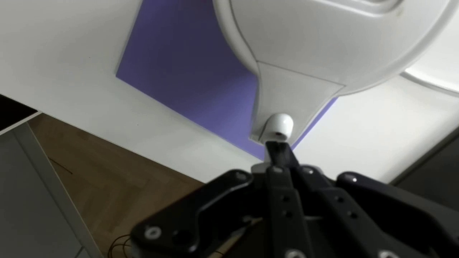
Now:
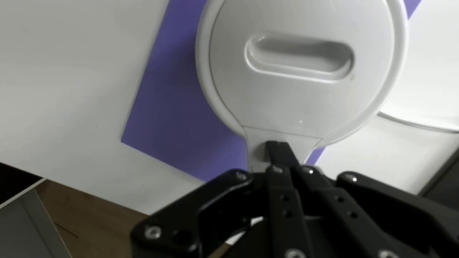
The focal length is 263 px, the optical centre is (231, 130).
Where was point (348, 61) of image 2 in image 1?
out of view
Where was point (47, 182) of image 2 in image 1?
[42, 117]
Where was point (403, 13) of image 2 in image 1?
out of view
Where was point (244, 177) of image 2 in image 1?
on the gripper
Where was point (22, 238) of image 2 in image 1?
[18, 169]
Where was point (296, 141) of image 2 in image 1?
[315, 85]
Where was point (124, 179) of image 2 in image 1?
[119, 118]
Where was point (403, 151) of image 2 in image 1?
[414, 114]
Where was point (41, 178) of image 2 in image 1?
[35, 111]
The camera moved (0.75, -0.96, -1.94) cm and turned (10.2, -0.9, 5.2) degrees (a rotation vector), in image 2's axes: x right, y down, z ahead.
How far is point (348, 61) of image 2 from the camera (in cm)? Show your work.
Match in image 1: out of view, so can't triangulate
Estimated depth ≈ 14.8 cm
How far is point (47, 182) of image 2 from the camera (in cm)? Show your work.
Match in image 1: (42, 117)
Lens distortion: small
Corrected for the turn = (42, 117) rotated by (-10.2, 0.9, -5.2) degrees = (48, 181)
Parallax in x = 48 - 47 = 1 px, too small to triangulate
Estimated depth ≈ 126.4 cm
